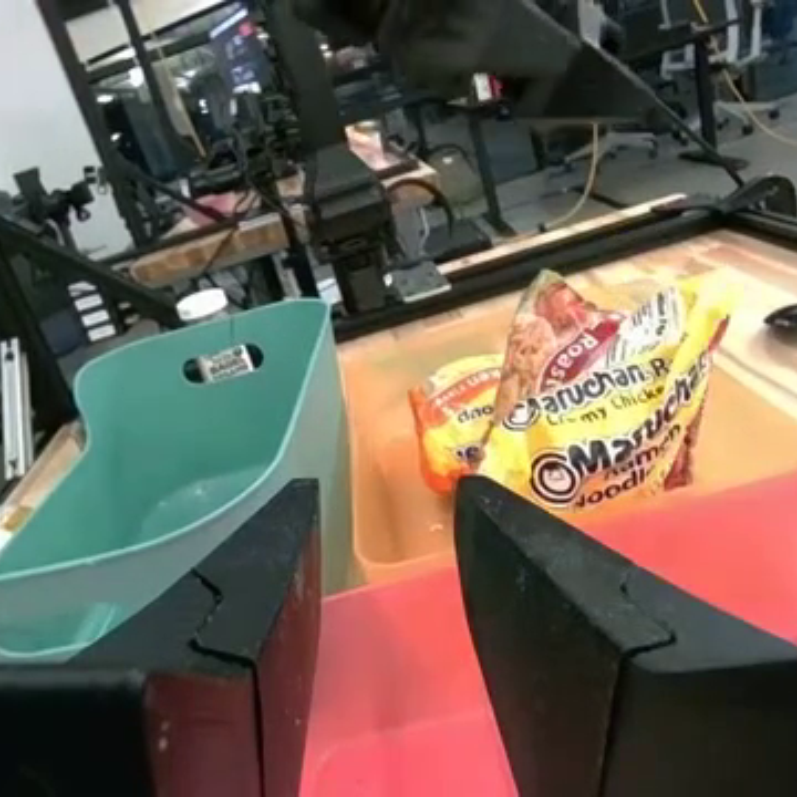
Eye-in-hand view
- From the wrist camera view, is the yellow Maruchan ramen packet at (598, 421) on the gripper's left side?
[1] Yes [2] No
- [2] No
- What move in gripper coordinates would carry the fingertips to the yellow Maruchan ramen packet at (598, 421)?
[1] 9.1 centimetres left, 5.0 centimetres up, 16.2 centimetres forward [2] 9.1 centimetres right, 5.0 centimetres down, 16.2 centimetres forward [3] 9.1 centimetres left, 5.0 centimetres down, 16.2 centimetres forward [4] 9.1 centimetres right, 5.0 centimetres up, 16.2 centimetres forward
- [2] 9.1 centimetres right, 5.0 centimetres down, 16.2 centimetres forward
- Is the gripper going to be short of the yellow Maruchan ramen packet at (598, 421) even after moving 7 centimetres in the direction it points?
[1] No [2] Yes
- [2] Yes
